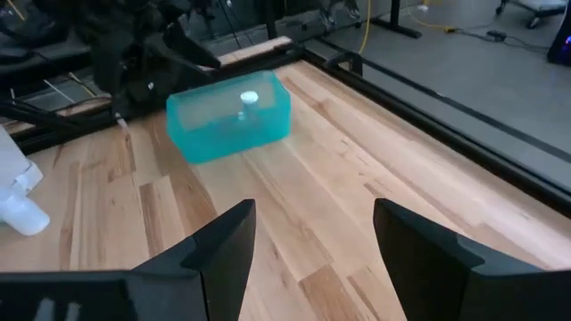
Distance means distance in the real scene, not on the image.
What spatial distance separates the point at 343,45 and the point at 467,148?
276.4 cm

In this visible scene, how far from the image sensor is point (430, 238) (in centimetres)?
7.1

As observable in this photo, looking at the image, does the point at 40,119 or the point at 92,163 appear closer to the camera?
the point at 92,163

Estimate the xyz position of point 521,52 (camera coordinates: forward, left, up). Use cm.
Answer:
(233.2, -188.2, 88.9)

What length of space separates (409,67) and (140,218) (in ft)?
8.054

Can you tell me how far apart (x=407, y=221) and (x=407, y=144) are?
1.156 feet

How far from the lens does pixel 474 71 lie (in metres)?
2.185

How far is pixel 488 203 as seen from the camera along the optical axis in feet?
1.039

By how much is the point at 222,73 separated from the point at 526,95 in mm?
2103

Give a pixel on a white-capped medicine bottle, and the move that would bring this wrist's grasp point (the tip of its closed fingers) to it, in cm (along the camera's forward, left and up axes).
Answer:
(248, 99), offset (33.2, 7.6, 11.2)

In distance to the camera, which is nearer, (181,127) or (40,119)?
(181,127)

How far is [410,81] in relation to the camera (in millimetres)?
2135

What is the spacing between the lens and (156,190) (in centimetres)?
40.0

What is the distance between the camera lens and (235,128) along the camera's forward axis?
413mm

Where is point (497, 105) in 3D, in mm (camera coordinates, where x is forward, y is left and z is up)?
(1835, -1324, 354)

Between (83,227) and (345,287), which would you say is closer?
(345,287)

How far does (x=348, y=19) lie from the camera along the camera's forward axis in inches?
128.80

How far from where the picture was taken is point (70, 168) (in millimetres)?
464
